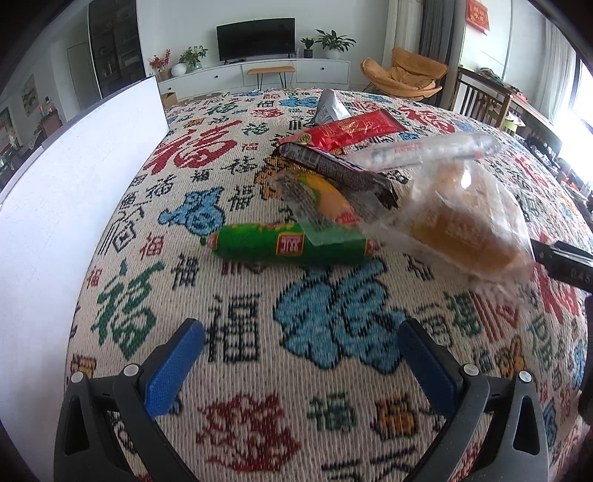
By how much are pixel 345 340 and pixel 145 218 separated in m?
0.18

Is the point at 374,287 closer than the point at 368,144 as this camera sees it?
Yes

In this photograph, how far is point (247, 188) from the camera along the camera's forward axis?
7.09 inches

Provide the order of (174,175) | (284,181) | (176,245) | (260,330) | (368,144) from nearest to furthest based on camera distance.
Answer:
(260,330), (176,245), (284,181), (174,175), (368,144)

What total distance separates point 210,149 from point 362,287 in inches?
8.52

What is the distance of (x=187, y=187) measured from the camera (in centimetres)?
18.2

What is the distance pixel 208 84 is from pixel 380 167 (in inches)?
109.35

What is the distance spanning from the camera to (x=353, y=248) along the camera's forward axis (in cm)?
12.0

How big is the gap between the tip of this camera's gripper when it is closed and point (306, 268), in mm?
28

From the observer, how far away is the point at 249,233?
0.12m

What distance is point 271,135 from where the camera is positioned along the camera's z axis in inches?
9.47

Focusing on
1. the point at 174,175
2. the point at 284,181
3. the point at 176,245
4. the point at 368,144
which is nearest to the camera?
the point at 176,245

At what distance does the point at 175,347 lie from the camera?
7.9 cm

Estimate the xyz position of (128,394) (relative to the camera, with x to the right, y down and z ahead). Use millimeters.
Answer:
(-55, 45, 47)

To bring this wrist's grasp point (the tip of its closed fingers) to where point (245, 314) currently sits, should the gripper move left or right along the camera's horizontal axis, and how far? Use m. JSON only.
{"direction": "left", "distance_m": 0.029}

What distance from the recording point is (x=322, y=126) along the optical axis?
194mm

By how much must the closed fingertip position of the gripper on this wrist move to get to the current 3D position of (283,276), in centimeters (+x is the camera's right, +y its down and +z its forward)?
(-1.0, -2.3, 0.1)

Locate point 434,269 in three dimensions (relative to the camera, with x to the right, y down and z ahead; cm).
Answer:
(8.9, 1.0, 13.3)

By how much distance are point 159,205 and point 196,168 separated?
2.25 inches

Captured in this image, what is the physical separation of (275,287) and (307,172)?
9.3 cm

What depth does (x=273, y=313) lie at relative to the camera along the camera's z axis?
118mm

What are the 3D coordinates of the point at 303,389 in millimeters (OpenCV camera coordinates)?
(1, 63, 94)

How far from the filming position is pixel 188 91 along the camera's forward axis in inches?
75.37

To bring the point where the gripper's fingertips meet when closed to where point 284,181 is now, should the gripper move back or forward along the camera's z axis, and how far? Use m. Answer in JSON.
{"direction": "forward", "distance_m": 0.042}

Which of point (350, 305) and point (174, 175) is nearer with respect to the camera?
point (350, 305)

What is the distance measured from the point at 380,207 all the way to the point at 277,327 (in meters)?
0.10
